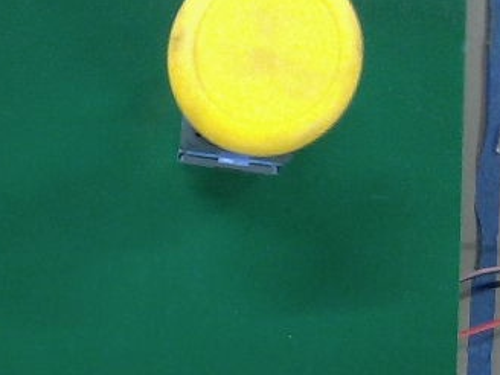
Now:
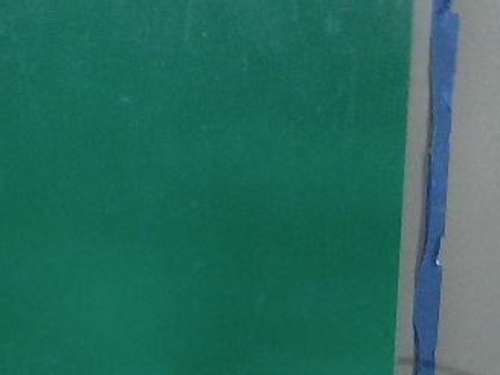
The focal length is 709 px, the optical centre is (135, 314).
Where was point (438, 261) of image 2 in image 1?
[498, 149]
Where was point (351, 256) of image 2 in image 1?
[419, 117]
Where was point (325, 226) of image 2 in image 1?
[395, 89]
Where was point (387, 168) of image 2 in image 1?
[452, 34]
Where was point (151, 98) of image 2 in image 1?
out of view
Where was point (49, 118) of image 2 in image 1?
out of view
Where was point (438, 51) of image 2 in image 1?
out of view
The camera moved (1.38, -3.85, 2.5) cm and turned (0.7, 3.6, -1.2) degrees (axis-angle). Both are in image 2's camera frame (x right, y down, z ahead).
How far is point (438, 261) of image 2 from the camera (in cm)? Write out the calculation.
In image 1: (498, 149)
Lens distortion: small
Corrected for the turn = (498, 149) rotated by (-0.7, -3.6, 1.2) degrees = (446, 170)
Shift in y = 170 − 261 = -91 px
Pixels from centre = 170 − 314 = -144 px
Depth = (focal length × move down − pixels from centre × move ahead) / shift = (709 × (-3.85) − (-144) × 2.5) / (-91) = (-2729.65 − (-360)) / (-91) = -2369.65 / (-91) = 26.0 cm
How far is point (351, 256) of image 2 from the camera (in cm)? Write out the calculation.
In image 1: (419, 117)
Lens distortion: small
Corrected for the turn = (419, 117) rotated by (-0.7, -3.6, 1.2) degrees = (372, 136)
Shift in y = 136 − 256 = -120 px
Pixels from centre = 136 − 314 = -178 px
Depth = (focal length × move down − pixels from centre × move ahead) / shift = (709 × (-3.85) − (-178) × 2.5) / (-120) = (-2729.65 − (-445)) / (-120) = -2284.65 / (-120) = 19.0 cm
